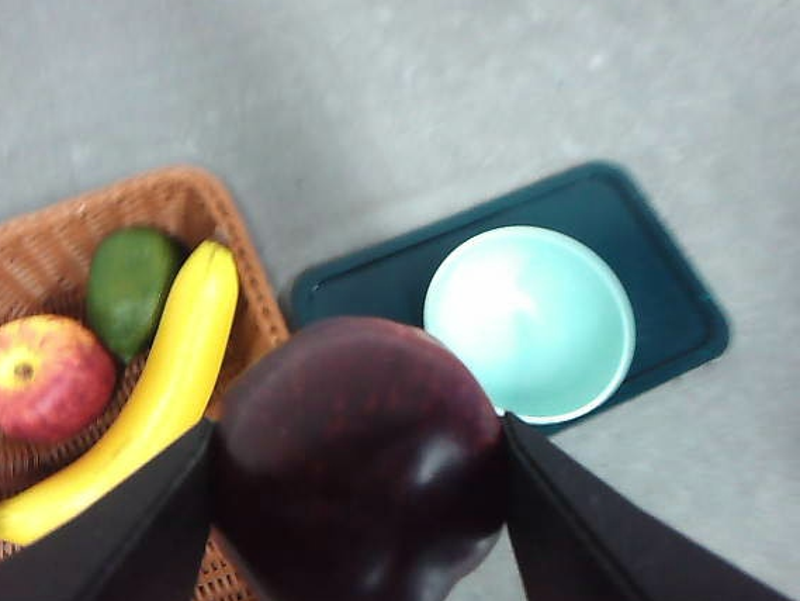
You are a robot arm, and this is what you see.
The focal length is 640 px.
- Would the dark tray seen at (660, 273) be cut away before the middle if you cropped the photo bit by bit from its left side?
- No.
- One person says the dark maroon plum seen at (357, 470) is left of the yellow banana seen at (141, 414) in the camera view; another says right. Which word did the mistaken person use: left or right?
- Left.
- Drag the yellow banana seen at (141, 414) horizontally toward the nearest side edge of the frame. Which of its sides is at the front, right or left?
- Left.
- Splitting the image down the middle, would the left piece hold less or more of the dark tray seen at (660, 273) than the right piece?
- Less.
- In the image, which direction should the dark maroon plum seen at (357, 470) be nudged to increase its distance from the green avocado seen at (128, 287), right or left?
- Right.
- If the robot kept only the right half of the image, would the green avocado seen at (128, 287) still be visible?
- No.
